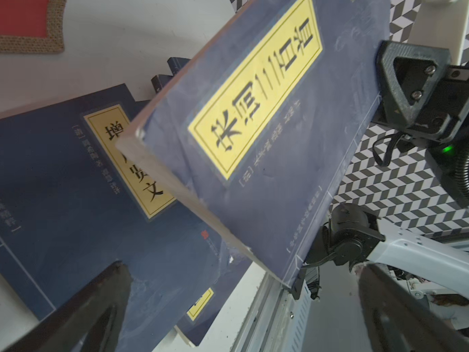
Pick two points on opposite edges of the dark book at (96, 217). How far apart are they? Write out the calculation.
True size ~ 18.6 cm
Edges: (13, 115), (178, 319)
Size in the image = sqrt((178 - 13)**2 + (319 - 115)**2) = 262 px
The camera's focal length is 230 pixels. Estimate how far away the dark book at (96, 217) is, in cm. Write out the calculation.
Distance = focal length * true size / size in the image = 230 * 18.6 / 262 = 16.3 cm
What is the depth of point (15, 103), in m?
0.18
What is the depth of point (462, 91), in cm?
18.9
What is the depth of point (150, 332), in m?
0.17
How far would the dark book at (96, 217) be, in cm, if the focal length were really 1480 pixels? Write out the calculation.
Distance = focal length * true size / size in the image = 1480 * 18.6 / 262 = 105.1 cm
